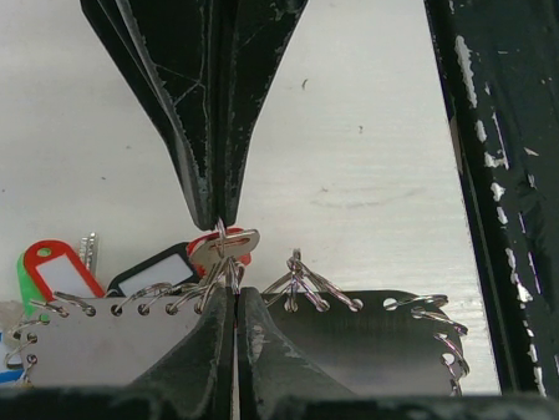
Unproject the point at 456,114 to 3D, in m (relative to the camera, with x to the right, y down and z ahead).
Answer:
(0.089, -0.048, 0.255)

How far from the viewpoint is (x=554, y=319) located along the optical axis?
20.8cm

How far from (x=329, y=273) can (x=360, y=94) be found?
0.100 m

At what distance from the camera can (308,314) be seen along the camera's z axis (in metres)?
0.149

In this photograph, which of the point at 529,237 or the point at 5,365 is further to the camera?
the point at 529,237

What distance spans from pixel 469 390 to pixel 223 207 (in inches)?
5.12

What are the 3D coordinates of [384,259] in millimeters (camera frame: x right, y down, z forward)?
(46, 22, 220)

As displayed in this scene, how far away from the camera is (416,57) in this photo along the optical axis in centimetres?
27.1

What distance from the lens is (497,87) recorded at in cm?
26.0

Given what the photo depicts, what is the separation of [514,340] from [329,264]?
8.2cm

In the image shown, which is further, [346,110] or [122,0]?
[346,110]

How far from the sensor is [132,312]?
0.158 m

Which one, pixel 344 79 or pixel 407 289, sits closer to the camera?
pixel 407 289

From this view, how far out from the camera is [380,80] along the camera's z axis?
0.264 meters

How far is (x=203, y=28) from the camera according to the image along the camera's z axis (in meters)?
0.096

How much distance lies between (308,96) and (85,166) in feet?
0.391

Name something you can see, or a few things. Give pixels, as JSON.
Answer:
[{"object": "small silver key", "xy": [227, 244]}]

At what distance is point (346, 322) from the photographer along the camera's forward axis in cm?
14.8
